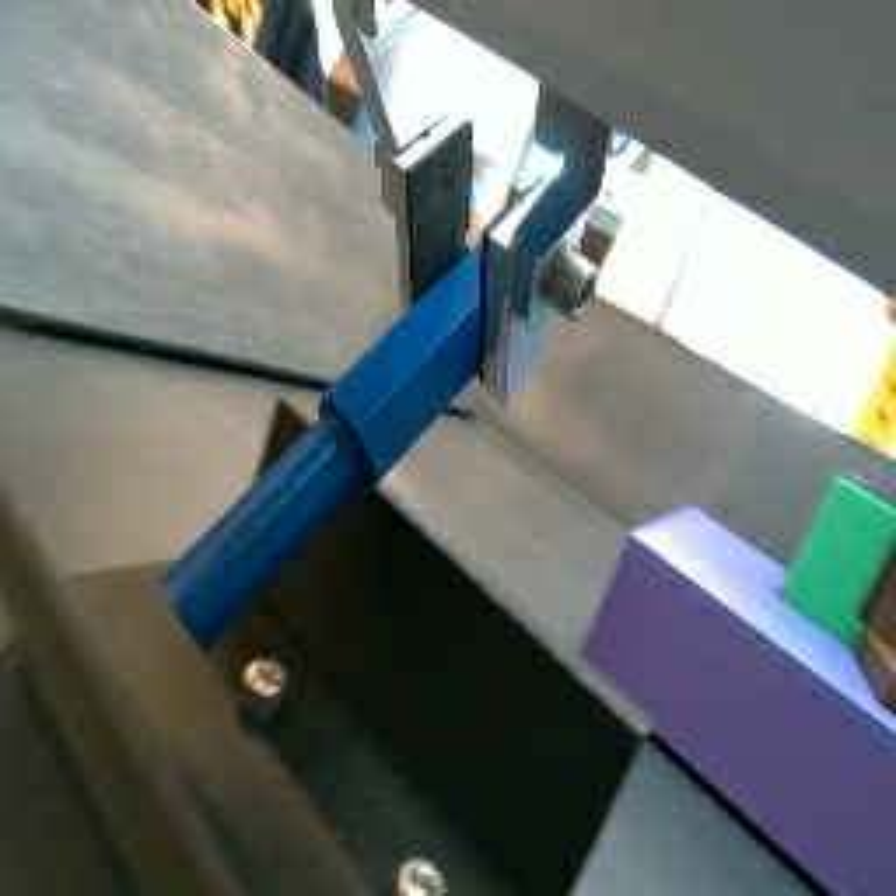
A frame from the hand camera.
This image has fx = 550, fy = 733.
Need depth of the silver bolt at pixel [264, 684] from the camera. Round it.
Approx. 5 inches
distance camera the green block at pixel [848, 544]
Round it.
Approx. 11 inches
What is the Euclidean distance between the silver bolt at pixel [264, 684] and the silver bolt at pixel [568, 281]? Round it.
Approx. 4 inches
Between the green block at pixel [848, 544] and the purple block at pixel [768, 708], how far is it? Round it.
Approx. 5 inches
